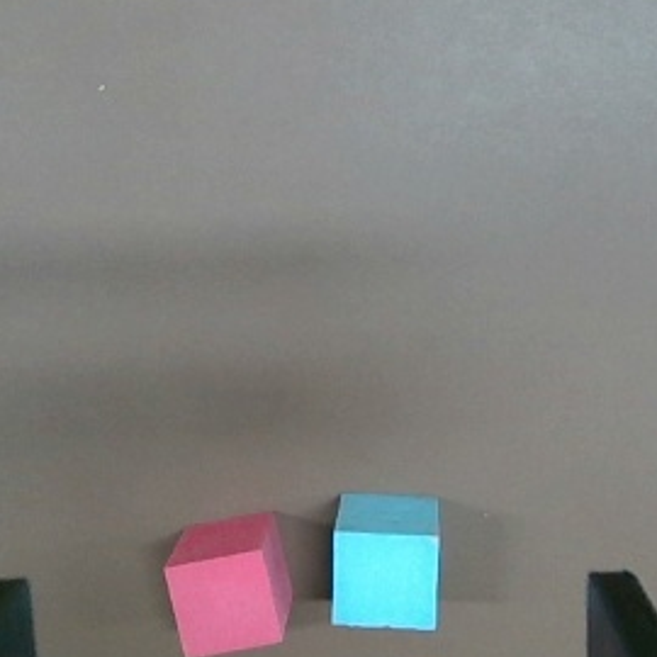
Switching this landscape shot to portrait by rotating it 90 degrees to the right, is the loose light blue block seen at (388,560) above or below the red block seen at (229,582)?
Answer: below
To widen the gap between the loose light blue block seen at (388,560) and the red block seen at (229,582) by nudging only the red block seen at (229,582), which side of the red block seen at (229,582) do you touch, left or right, in the camera's view?
Answer: right
